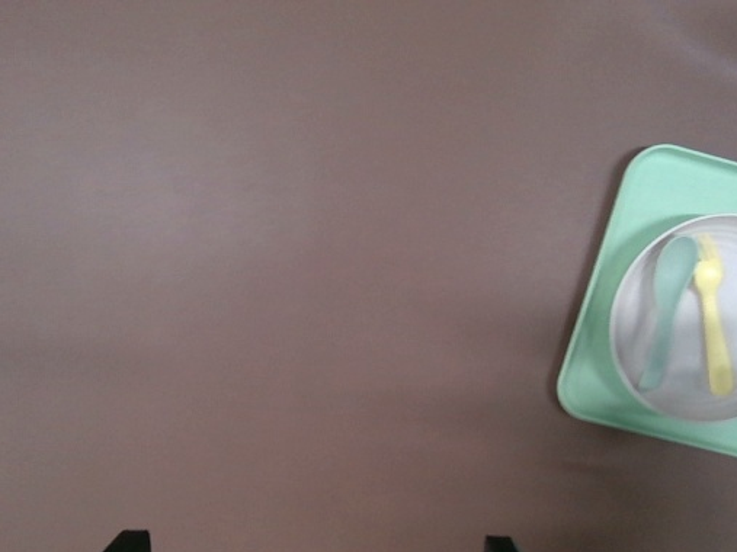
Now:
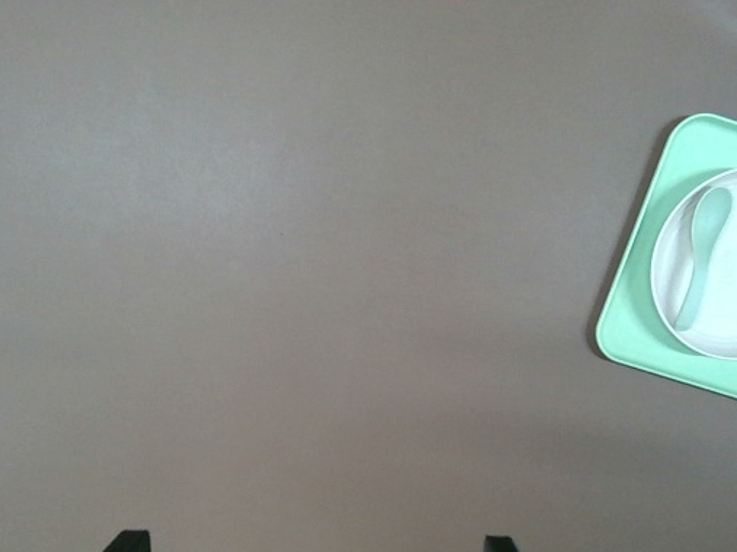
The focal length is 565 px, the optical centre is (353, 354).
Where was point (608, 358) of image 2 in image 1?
[571, 414]
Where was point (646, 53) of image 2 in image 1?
[596, 79]
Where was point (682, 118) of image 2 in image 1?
[640, 149]
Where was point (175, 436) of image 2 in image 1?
[100, 521]
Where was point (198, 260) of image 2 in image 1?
[113, 328]
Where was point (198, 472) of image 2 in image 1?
out of view
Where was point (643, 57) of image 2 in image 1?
[593, 84]
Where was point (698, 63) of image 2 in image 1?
[654, 88]
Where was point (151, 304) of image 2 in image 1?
[64, 378]
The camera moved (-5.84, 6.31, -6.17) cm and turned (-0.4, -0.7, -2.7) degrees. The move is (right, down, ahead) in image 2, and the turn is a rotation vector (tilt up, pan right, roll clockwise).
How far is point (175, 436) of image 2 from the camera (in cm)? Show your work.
Match in image 1: (100, 521)
Lens distortion: small
Without the rotation = (100, 521) rotated by (0.4, 0.7, 2.7) degrees = (101, 504)
Shift in x = 101 - 175 = -74 px
Pixels from centre = 101 - 353 = -252 px
Depth = (focal length · move right - pixels from centre · move ahead) / shift = (565 · (-5.84) - (-252) · (-6.17)) / (-74) = (-3299.6 - 1554.84) / (-74) = -4854.44 / (-74) = 65.6 cm
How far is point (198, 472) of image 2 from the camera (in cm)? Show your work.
Match in image 1: out of view, so can't triangulate
Depth ≈ 65.9 cm
